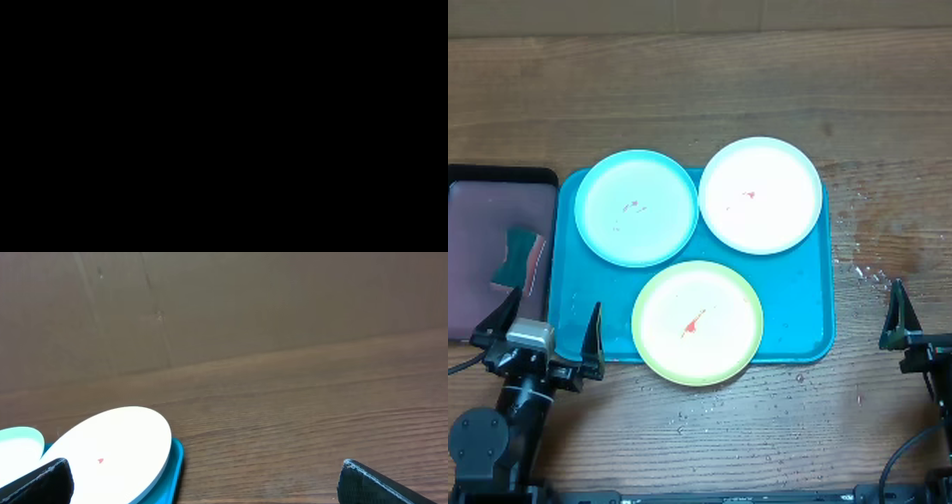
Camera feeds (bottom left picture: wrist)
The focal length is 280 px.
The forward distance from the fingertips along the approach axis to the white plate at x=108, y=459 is 21.7 centimeters.
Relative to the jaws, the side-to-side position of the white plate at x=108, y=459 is 13.0 centimeters left.
